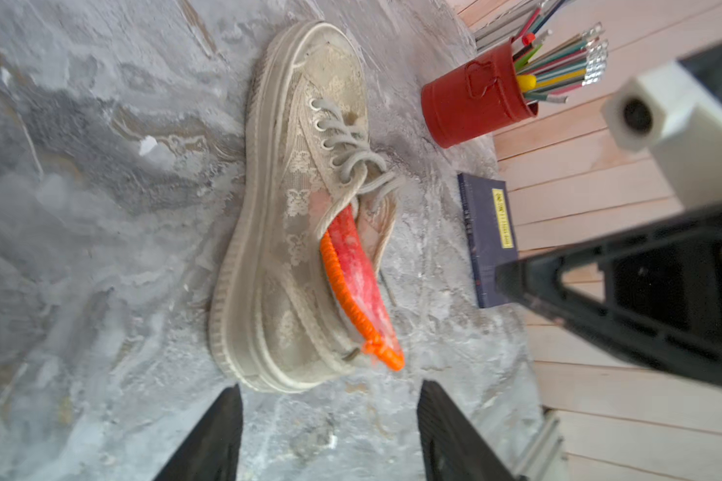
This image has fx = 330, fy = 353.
### How far should the end effector advance along its axis to be level with the beige sneaker near 286,342? Tell me briefly.
Something like 2.2 inches.

### Looking at the image, how far left or right of the fingertips is the beige sneaker near 286,342? Tell me briefly.
From here, 0.9 inches left.

